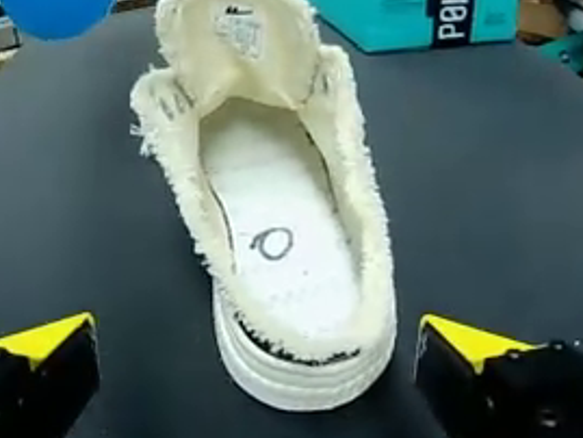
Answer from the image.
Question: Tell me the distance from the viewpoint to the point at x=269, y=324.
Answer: Roughly 15.6cm

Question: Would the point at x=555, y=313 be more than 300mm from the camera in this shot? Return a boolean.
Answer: False

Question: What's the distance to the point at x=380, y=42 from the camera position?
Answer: Roughly 47.9cm

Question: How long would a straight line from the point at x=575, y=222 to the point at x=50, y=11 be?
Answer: Roughly 33.5cm

